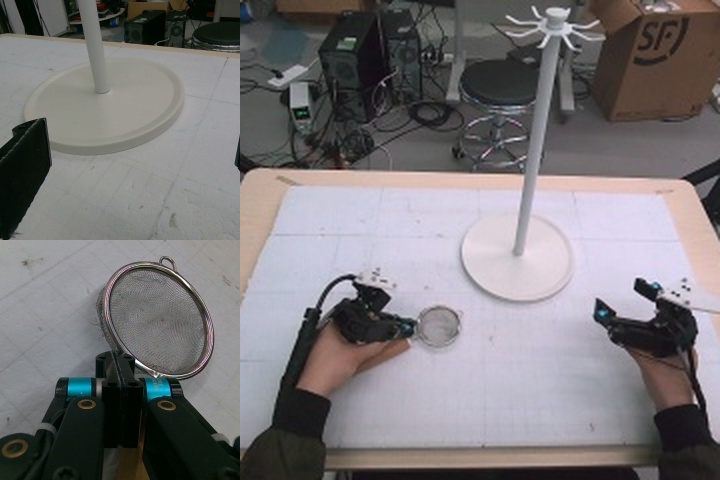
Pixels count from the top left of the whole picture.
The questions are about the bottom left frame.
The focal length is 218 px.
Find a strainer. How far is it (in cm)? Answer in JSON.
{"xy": [157, 323], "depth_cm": 11.9}
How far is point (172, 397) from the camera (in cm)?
8.0
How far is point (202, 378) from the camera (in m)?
0.128
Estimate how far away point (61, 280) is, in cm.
13.0
